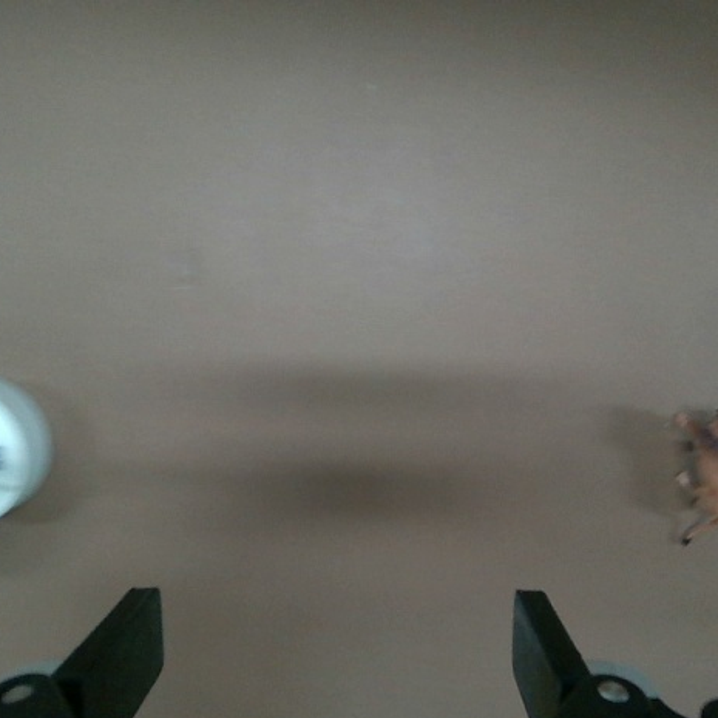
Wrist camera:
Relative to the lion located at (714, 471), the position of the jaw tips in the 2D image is lower.
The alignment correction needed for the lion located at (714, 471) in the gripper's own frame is 26 centimeters to the right and 3 centimeters down.
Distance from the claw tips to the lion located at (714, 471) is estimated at 38 centimeters.
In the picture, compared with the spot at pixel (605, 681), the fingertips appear higher.
